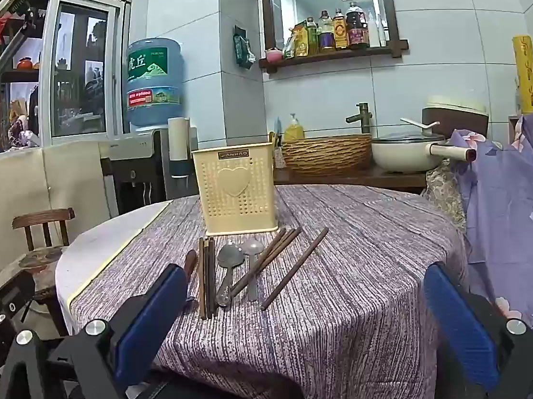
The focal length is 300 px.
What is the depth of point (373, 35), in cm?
123.0
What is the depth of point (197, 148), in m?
1.251
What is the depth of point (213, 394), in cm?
22.4
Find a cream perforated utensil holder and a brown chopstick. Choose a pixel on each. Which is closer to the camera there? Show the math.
Cream perforated utensil holder: at (236, 186), depth ≈ 48.7 cm
Brown chopstick: at (268, 301), depth ≈ 27.8 cm
Depths: 27.8 < 48.7
Answer: brown chopstick
